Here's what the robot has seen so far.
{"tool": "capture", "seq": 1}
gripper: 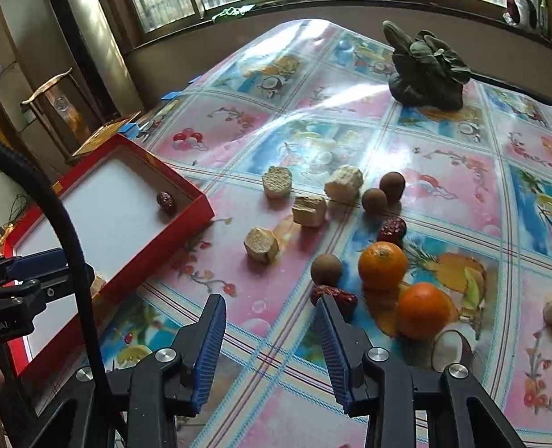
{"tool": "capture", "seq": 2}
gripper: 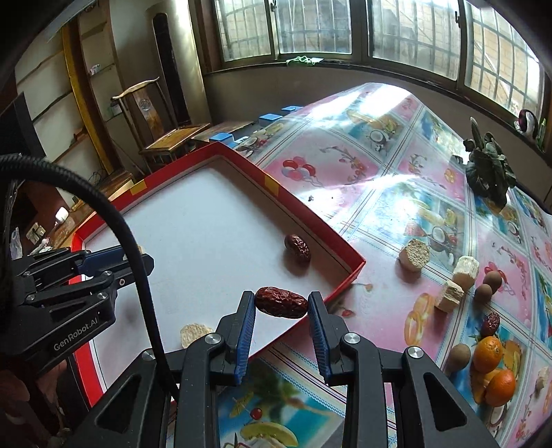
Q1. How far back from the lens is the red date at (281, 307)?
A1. 4.5in

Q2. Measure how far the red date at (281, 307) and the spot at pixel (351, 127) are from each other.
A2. 12.3in

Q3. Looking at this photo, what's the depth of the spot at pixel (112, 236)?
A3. 8.7in

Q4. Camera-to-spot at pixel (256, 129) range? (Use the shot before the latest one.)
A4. 14.2in

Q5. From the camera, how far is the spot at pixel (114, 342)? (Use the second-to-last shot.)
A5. 7.3in

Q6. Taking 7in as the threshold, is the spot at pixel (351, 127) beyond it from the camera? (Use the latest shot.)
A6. yep

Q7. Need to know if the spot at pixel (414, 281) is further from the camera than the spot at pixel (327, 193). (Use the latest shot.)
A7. nope

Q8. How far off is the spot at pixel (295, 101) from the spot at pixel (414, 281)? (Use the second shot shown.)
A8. 56.9in

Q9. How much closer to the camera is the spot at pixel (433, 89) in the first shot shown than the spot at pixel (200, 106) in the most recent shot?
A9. 44.5in

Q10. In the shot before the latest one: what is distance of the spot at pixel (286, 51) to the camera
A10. 16.6in

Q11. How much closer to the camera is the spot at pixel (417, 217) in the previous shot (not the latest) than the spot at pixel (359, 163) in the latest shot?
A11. 2.6in

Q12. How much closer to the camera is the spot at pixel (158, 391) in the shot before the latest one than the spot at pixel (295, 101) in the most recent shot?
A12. 44.9in

